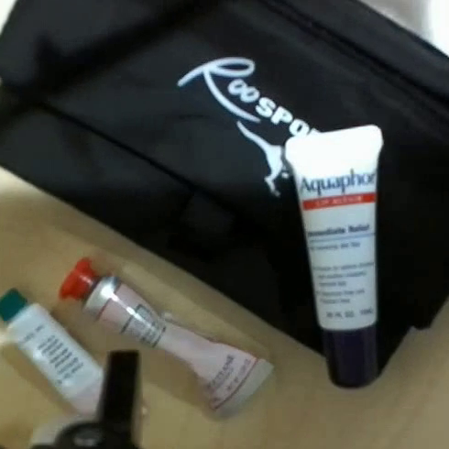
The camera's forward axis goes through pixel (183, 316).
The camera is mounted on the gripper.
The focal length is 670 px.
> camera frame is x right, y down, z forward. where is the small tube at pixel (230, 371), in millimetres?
(18, 21, 253)
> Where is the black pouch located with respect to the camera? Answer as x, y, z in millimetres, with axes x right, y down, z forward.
(-5, -79, 221)
